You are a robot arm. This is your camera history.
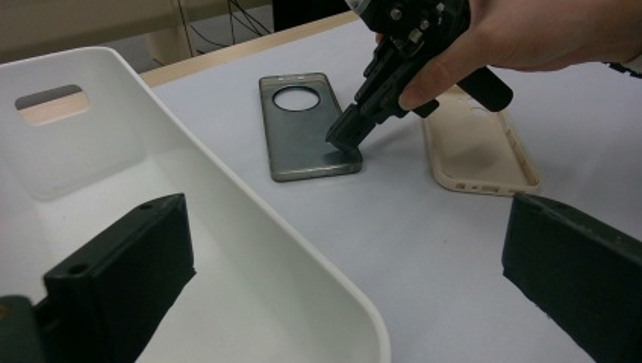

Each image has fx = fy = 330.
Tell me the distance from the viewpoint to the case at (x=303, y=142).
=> 30.6 cm
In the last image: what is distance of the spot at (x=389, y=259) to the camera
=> 21.9 cm
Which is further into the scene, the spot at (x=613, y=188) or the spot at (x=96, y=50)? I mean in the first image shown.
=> the spot at (x=613, y=188)
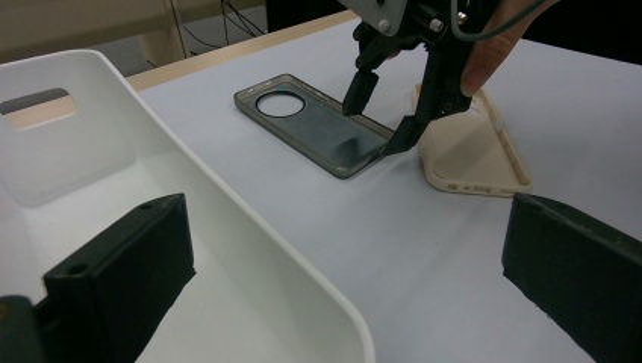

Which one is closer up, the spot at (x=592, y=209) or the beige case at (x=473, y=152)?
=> the spot at (x=592, y=209)
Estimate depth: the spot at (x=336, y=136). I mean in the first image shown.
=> 28.0 cm
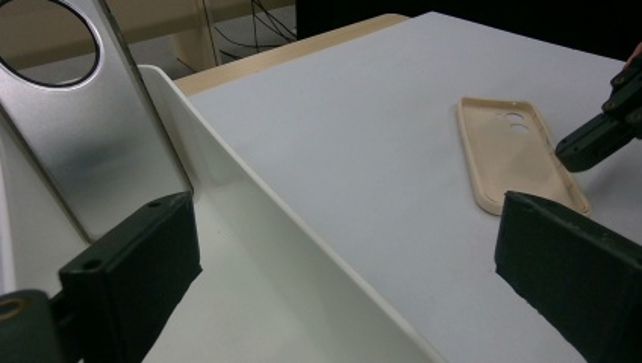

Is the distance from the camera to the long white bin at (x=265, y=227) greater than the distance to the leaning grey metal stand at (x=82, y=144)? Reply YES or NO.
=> NO
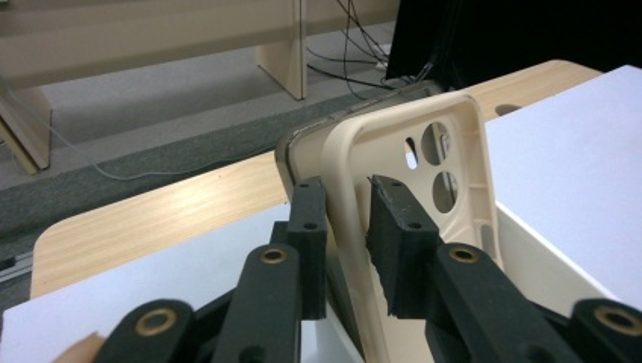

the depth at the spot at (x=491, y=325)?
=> 5.2 cm
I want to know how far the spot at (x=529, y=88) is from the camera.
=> 49.8 cm
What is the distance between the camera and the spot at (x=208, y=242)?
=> 25.8 cm
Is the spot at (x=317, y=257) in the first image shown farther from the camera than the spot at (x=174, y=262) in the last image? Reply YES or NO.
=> NO
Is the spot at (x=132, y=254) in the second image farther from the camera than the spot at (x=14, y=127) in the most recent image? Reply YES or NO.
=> NO
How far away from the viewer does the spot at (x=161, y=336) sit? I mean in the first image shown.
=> 17.8 cm
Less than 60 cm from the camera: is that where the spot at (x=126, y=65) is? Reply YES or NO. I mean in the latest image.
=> NO
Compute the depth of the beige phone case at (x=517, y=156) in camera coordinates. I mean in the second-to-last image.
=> 31.2 cm
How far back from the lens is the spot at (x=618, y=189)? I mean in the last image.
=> 30.7 cm
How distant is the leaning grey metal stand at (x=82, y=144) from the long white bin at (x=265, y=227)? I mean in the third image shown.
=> 14.3 cm
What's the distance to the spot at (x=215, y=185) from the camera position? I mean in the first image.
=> 15.7 cm
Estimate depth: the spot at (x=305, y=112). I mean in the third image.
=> 36.9 cm
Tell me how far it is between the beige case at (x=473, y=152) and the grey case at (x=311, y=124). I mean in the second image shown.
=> 15.7 cm
